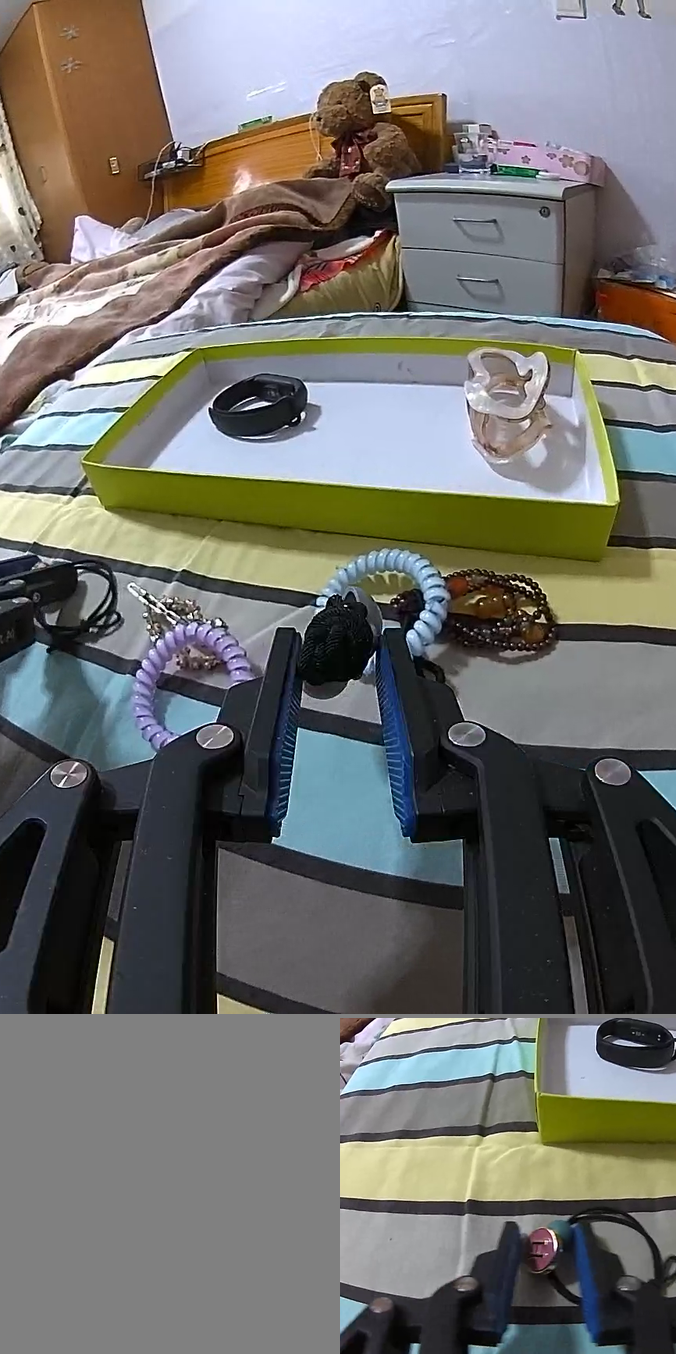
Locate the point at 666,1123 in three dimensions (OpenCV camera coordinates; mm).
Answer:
(82, -32, 127)

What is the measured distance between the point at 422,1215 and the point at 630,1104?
0.118 m

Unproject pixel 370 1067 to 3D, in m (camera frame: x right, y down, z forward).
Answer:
(-0.138, -0.110, 0.236)

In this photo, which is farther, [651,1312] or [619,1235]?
[619,1235]

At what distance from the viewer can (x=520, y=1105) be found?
17.3 centimetres

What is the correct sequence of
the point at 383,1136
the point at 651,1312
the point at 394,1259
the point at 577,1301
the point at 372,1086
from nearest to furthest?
the point at 651,1312
the point at 577,1301
the point at 394,1259
the point at 383,1136
the point at 372,1086

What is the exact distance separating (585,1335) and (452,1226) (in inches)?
3.15

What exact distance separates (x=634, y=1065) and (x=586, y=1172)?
0.321 feet

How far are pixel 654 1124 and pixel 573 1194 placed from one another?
0.183ft

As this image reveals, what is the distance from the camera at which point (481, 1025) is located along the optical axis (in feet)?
0.797

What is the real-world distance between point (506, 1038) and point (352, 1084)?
0.495 ft

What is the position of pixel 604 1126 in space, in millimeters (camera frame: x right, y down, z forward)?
(49, -30, 137)

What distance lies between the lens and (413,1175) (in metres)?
0.158

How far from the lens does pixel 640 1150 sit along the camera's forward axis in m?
0.144

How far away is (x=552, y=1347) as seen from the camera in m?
0.102

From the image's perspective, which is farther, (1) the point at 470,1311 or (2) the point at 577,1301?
(2) the point at 577,1301

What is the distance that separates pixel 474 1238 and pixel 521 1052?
0.492 feet

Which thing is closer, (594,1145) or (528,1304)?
(528,1304)

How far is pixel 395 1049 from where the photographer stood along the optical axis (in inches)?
9.71

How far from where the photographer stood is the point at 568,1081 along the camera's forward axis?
178 mm

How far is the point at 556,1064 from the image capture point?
0.189 m

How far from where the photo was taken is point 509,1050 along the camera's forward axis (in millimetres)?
211

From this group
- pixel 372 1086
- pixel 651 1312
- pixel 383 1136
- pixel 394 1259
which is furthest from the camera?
pixel 372 1086
